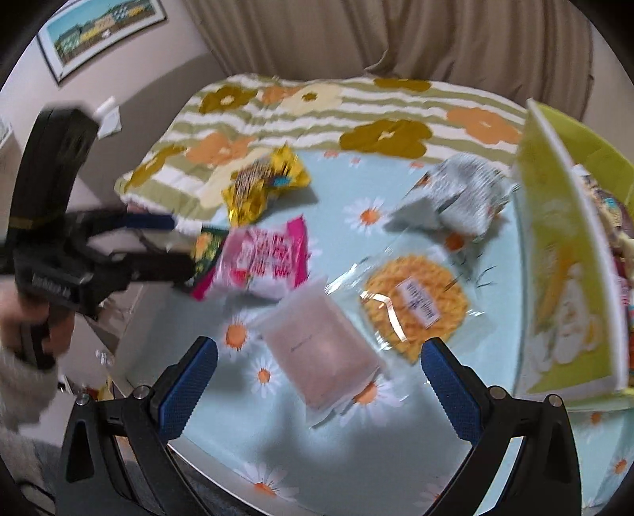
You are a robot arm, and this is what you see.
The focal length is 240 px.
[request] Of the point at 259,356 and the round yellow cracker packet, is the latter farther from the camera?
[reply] Nope
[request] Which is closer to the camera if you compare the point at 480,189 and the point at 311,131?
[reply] The point at 480,189
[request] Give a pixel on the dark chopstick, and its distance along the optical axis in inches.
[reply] I can't answer that: there isn't a dark chopstick in the photo.
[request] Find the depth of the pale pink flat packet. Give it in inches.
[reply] 6.7 in
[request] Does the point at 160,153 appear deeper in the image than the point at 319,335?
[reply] Yep
